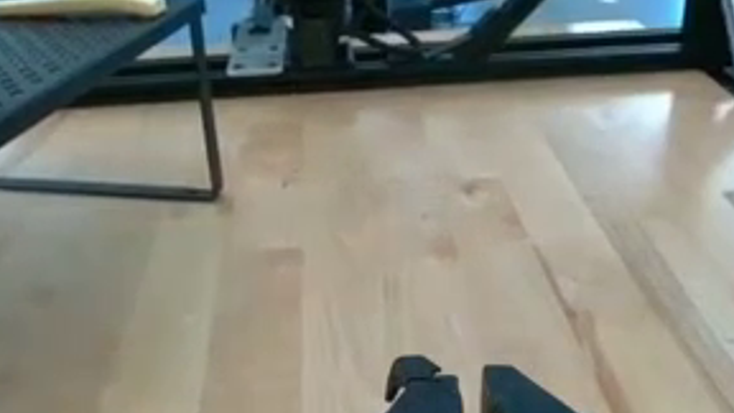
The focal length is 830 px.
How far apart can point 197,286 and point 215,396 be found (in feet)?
0.335

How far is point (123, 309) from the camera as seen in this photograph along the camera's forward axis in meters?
0.463

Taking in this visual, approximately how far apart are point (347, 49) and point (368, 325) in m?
0.414

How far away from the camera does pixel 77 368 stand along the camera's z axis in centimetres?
41.7

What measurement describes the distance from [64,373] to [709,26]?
2.122 feet

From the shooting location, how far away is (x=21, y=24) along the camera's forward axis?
47.9cm

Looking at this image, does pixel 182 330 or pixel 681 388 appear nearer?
pixel 681 388

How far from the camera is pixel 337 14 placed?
2.543 ft

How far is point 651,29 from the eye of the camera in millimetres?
844

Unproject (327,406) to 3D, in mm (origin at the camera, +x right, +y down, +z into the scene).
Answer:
(-18, 93, 381)

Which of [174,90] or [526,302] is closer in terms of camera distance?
[526,302]

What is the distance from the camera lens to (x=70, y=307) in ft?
1.529

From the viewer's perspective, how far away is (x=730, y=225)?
1.685 feet

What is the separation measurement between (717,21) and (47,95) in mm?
623

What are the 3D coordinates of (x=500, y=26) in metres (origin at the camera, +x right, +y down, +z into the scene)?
(0.126, -0.168, 0.780)

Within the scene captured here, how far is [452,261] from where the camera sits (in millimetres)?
492

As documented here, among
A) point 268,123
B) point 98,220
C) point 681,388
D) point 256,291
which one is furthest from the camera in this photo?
point 268,123

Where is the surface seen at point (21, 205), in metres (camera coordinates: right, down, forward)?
(-0.243, 0.000, 0.588)

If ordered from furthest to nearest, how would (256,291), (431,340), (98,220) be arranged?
(98,220)
(256,291)
(431,340)

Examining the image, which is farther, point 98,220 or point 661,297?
point 98,220

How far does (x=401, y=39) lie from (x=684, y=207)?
15.06 inches

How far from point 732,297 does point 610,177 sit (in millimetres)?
158

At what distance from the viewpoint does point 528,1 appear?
764 millimetres
